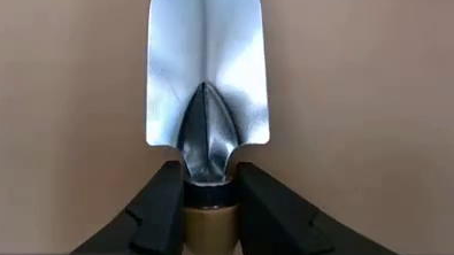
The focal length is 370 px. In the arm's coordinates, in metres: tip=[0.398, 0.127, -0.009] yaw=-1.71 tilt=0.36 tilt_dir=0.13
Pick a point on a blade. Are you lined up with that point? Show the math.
Blade: pixel (206, 38)
Where the gripper would land: (214, 181)
Error right in the image ≈ -0.003 m
Error up in the image ≈ 0.040 m
Image right, in the arm's axes = (cos(yaw), sin(yaw)) = (cos(-1.71), sin(-1.71)) = (-0.139, -0.990)
Image up, in the arm's axes = (-sin(yaw), cos(yaw)) = (0.990, -0.139)
Move = error right * image right + error up * image up = -0.003 * (-0.139, -0.990) + 0.040 * (0.990, -0.139) = (0.040, -0.003) m
Target = tip + move = (0.398, 0.127) + (0.040, -0.003) = (0.438, 0.124) m
Distance to move = sqrt(0.040^2 + (-0.003)^2) = 0.040 m
Lined up (within 0.02 m)? 0.040 >= 0.02, so no
